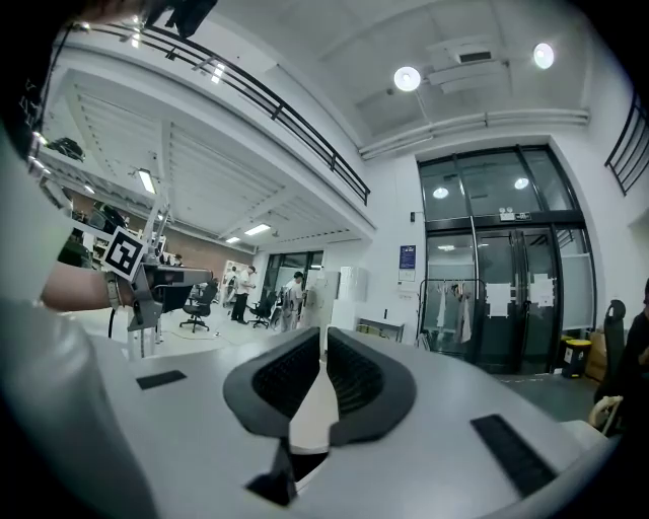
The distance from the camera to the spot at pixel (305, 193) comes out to 1.8 m.
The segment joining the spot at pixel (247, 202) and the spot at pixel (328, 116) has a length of 2.4 m.
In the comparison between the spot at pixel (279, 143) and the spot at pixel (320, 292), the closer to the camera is the spot at pixel (279, 143).
